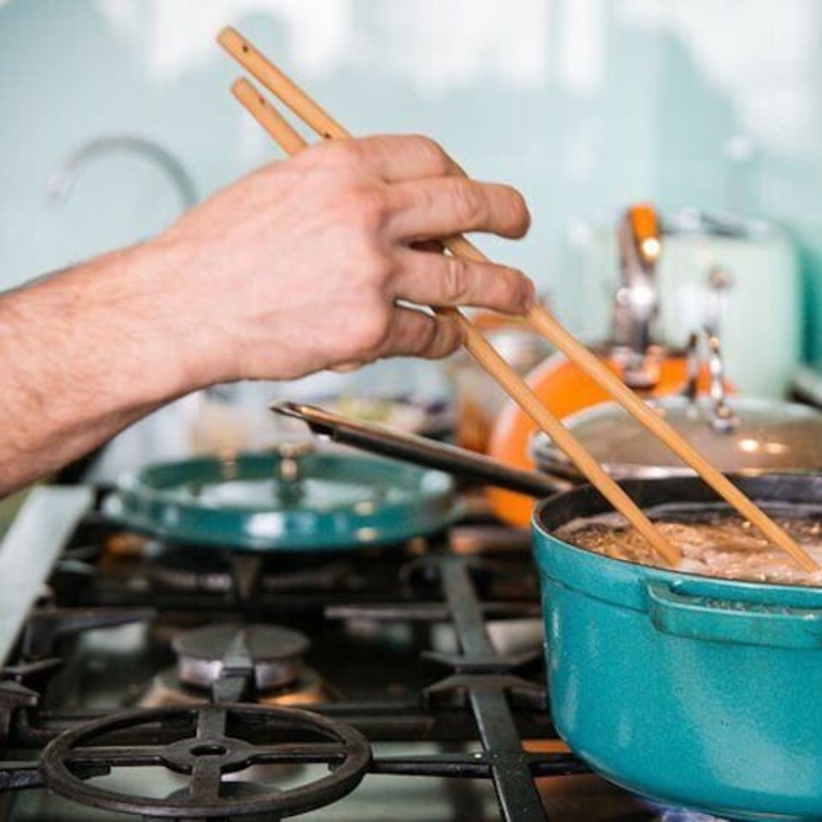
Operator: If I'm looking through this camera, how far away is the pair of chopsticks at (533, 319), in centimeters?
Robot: around 138.2 centimeters
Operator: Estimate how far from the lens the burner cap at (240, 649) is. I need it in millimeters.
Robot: around 1641 millimeters
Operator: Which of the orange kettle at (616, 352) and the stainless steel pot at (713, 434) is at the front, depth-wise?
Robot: the stainless steel pot
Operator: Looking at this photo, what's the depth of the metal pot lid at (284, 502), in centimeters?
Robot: around 195.0 centimeters
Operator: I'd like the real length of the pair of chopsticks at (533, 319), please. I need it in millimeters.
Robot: around 410 millimeters
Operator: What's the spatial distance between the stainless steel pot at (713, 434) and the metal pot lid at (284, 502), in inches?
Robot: around 16.2 inches
